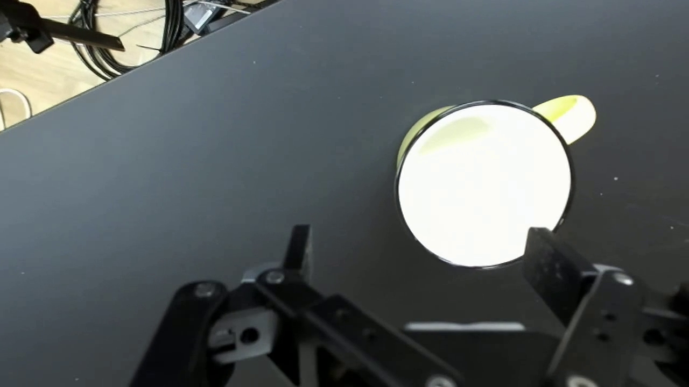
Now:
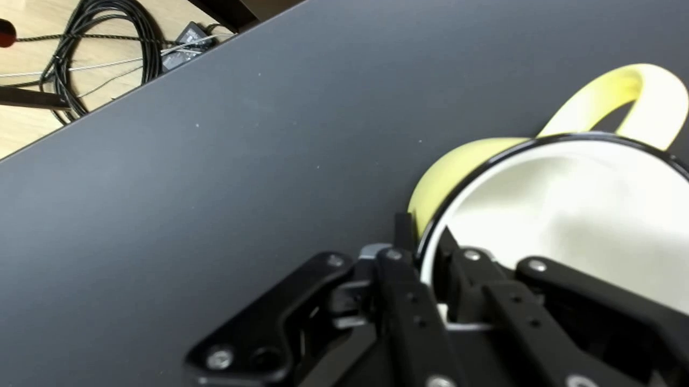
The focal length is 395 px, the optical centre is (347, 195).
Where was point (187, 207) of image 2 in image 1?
[242, 123]
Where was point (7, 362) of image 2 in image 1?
[106, 230]
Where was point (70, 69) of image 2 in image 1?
[95, 14]
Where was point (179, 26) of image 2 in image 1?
out of view
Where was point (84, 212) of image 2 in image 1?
[168, 122]
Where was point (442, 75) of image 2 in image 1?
[430, 35]
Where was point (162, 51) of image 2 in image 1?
[184, 2]
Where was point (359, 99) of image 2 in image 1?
[370, 49]
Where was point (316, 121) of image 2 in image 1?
[338, 64]
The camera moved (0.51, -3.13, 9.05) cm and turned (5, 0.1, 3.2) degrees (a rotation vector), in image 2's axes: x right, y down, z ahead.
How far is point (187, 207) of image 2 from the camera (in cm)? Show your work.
Same point in image 1: (242, 123)
Lens distortion: small
With the camera's turn undone = (242, 123) rotated by (-5, -0.1, -3.2) degrees = (240, 164)
Disparity in x = 240 - 187 = 53 px
Pixels from centre = 240 - 347 = -107 px
Depth = (focal length * move right - pixels from centre * move ahead) / disparity = (395 * 0.51 - (-107) * 9.05) / 53 = (201.45 - (-968.35)) / 53 = 1169.8 / 53 = 22.1 cm
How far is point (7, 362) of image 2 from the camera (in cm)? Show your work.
Same point in image 1: (106, 230)
Lens distortion: small
With the camera's turn undone = (106, 230) rotated by (-5, -0.1, -3.2) degrees = (105, 279)
Disparity in x = 105 - 7 = 98 px
Pixels from centre = 105 - 347 = -242 px
Depth = (focal length * move right - pixels from centre * move ahead) / disparity = (395 * 0.51 - (-242) * 9.05) / 98 = (201.45 - (-2190.1)) / 98 = 2391.55 / 98 = 24.4 cm
